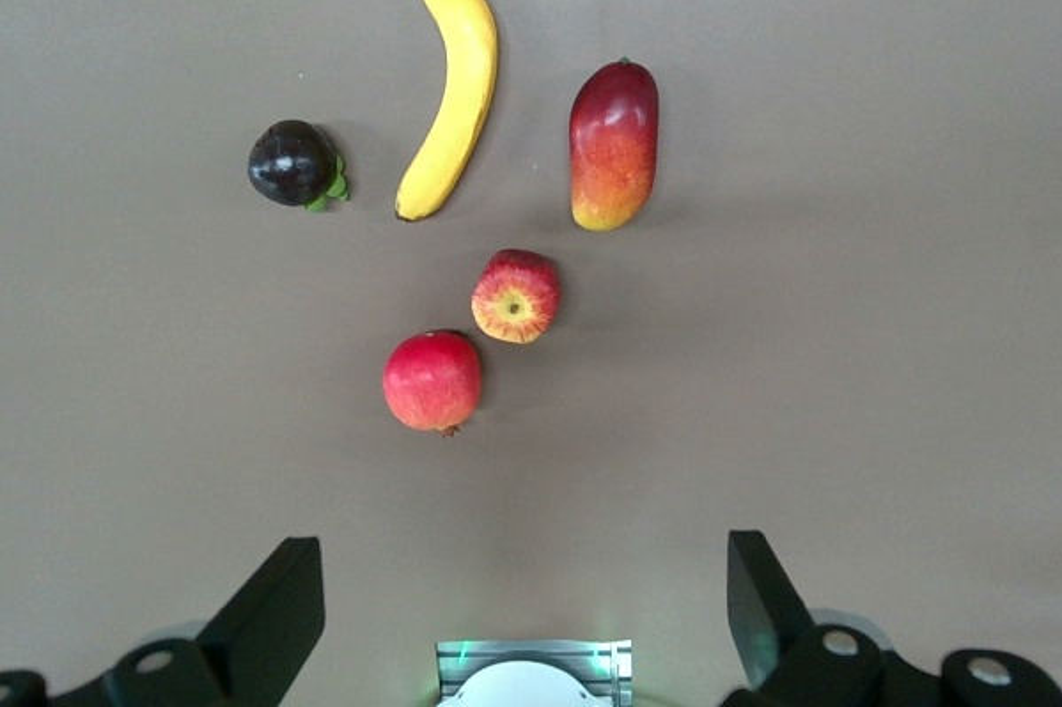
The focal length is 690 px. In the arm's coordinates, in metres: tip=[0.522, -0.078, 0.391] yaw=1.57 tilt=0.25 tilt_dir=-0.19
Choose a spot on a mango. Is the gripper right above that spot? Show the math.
Mango: pixel (614, 144)
Spot straight below the gripper: (580, 212)
Gap right in the picture: about 0.025 m
Gap up in the picture: about 0.052 m
Picture right, in the arm's axes = (cos(yaw), sin(yaw)) = (cos(1.57), sin(1.57)) = (0.001, 1.000)
Picture up, in the arm's axes = (-sin(yaw), cos(yaw)) = (-1.000, 0.001)
Move = gap right * picture right + gap up * picture up = 0.025 * (0.001, 1.000) + 0.052 * (-1.000, 0.001) = (-0.052, 0.025) m
New position = tip + move = (0.522, -0.078) + (-0.052, 0.025) = (0.470, -0.053) m
Distance to move = sqrt((-0.052)^2 + 0.025^2) = 0.058 m
Lined up (within 0.02 m)? 0.058 >= 0.02, so no
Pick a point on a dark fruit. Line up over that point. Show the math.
Dark fruit: pixel (293, 163)
Spot straight below the gripper: (580, 212)
Gap right in the picture: about -0.205 m
Gap up in the picture: about 0.041 m
Picture right, in the arm's axes = (cos(yaw), sin(yaw)) = (cos(1.57), sin(1.57)) = (0.001, 1.000)
Picture up, in the arm's axes = (-sin(yaw), cos(yaw)) = (-1.000, 0.001)
Move = gap right * picture right + gap up * picture up = -0.205 * (0.001, 1.000) + 0.041 * (-1.000, 0.001) = (-0.041, -0.205) m
New position = tip + move = (0.522, -0.078) + (-0.041, -0.205) = (0.481, -0.283) m
Distance to move = sqrt((-0.041)^2 + (-0.205)^2) = 0.209 m
Already lined up (within 0.02 m)? 0.209 >= 0.02, so no
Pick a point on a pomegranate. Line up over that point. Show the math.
Pomegranate: pixel (431, 381)
Spot straight below the gripper: (580, 212)
Gap right in the picture: about -0.116 m
Gap up in the picture: about -0.125 m
Picture right, in the arm's axes = (cos(yaw), sin(yaw)) = (cos(1.57), sin(1.57)) = (0.001, 1.000)
Picture up, in the arm's axes = (-sin(yaw), cos(yaw)) = (-1.000, 0.001)
Move = gap right * picture right + gap up * picture up = -0.116 * (0.001, 1.000) + (-0.125) * (-1.000, 0.001) = (0.125, -0.116) m
New position = tip + move = (0.522, -0.078) + (0.125, -0.116) = (0.647, -0.194) m
Distance to move = sqrt(0.125^2 + (-0.116)^2) = 0.171 m
Already lined up (within 0.02 m)? 0.171 >= 0.02, so no
